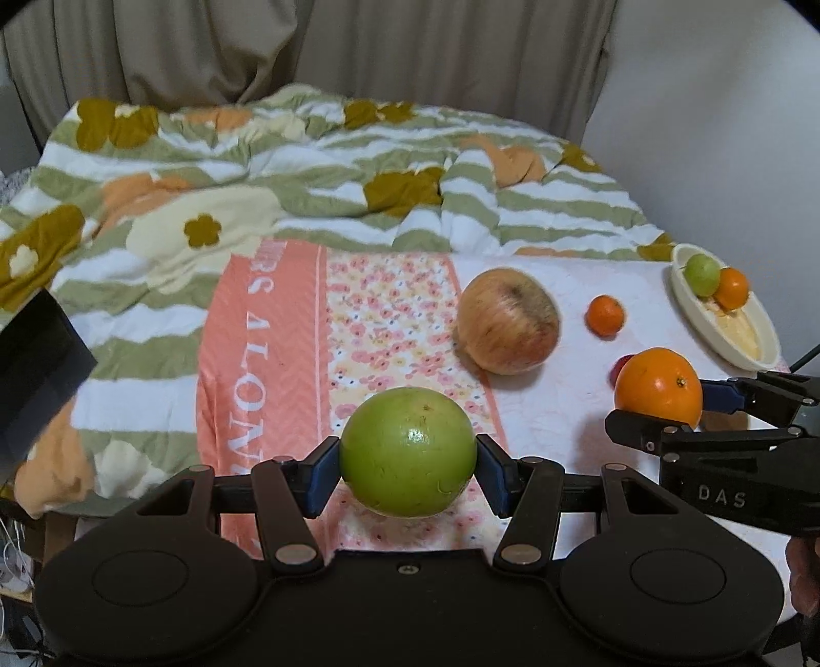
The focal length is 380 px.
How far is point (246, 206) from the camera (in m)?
0.59
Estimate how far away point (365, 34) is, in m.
0.93
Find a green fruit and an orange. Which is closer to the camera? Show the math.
Green fruit: pixel (408, 452), depth: about 12.1 cm
Orange: pixel (656, 383), depth: about 17.2 cm
Comparison: 12.1 < 17.2
Closer to the camera: green fruit
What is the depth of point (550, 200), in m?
0.82
